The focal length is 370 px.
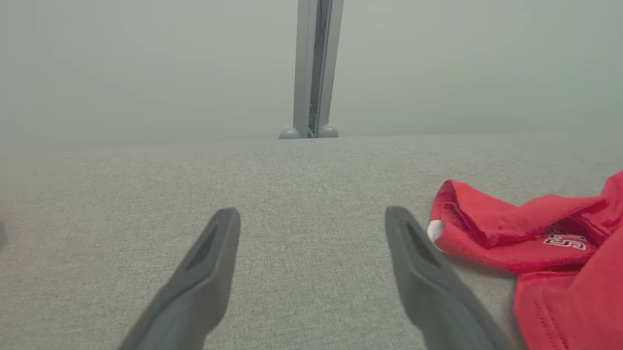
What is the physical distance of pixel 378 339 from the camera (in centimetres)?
20.3

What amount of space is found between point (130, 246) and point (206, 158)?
0.458 ft

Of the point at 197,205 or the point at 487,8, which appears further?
the point at 487,8

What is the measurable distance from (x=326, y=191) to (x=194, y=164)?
135 mm

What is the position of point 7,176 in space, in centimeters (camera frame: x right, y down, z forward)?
(-27.4, 0.1, 32.8)

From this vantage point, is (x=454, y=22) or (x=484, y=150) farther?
(x=454, y=22)

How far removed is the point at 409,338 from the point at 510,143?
339 millimetres

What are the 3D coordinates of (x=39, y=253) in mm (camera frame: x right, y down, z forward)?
(-184, 53, 245)

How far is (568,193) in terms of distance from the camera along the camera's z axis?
34.9 centimetres

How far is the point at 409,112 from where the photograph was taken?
0.743 m

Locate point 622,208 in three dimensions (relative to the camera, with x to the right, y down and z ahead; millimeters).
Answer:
(227, 24, 254)

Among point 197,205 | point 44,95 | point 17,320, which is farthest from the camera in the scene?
point 44,95

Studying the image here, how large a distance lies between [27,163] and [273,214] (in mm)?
251

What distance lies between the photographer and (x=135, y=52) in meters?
0.585

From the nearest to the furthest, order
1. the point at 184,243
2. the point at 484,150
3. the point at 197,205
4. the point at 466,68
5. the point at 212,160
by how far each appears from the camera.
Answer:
1. the point at 184,243
2. the point at 197,205
3. the point at 212,160
4. the point at 484,150
5. the point at 466,68

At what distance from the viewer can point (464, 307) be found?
7.0cm

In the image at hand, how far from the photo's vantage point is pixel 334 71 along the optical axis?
67.6 cm

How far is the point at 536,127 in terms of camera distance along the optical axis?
809 millimetres

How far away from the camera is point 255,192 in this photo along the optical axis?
0.317m

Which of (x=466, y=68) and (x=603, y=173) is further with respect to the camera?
(x=466, y=68)

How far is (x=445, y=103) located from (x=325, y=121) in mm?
248

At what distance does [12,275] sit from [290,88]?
0.516 metres

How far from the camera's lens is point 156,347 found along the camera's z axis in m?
0.064
